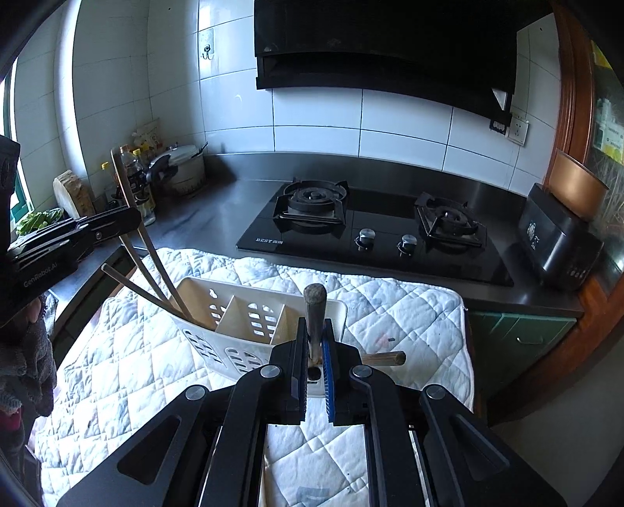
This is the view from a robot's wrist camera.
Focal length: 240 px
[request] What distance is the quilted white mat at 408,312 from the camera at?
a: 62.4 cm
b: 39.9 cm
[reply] b
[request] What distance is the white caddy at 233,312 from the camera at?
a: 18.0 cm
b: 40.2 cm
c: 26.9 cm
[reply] c
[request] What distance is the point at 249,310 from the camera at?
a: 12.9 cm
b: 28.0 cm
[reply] b
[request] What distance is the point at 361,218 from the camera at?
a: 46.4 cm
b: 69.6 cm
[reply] b
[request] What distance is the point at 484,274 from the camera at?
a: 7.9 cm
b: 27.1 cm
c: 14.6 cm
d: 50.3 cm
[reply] d
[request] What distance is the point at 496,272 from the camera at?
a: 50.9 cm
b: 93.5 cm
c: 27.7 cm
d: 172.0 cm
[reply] a
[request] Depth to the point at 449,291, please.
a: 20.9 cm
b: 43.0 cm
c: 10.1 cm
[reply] b
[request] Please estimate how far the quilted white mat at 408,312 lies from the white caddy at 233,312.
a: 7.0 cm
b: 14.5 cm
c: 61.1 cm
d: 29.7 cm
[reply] d
